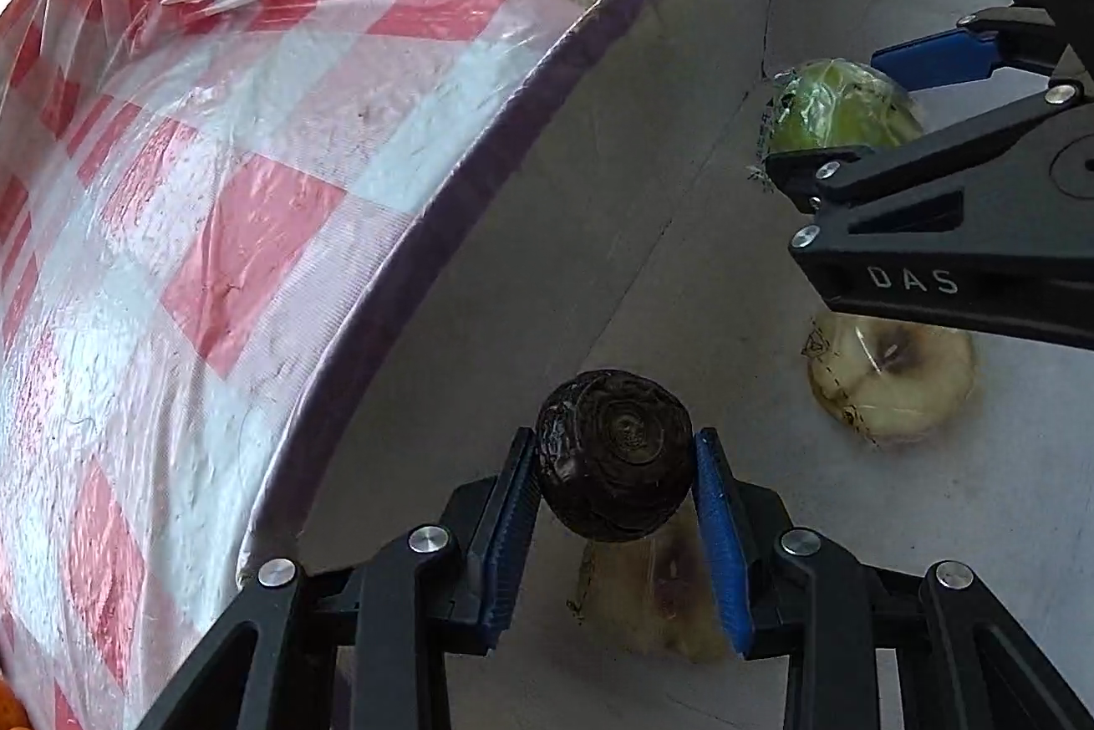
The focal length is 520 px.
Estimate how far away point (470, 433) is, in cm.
14.2
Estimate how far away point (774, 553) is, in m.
0.074
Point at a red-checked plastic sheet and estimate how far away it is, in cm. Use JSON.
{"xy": [200, 126], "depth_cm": 14.3}
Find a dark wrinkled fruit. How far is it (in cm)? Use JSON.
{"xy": [614, 436], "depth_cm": 10.8}
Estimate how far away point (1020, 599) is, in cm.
13.9
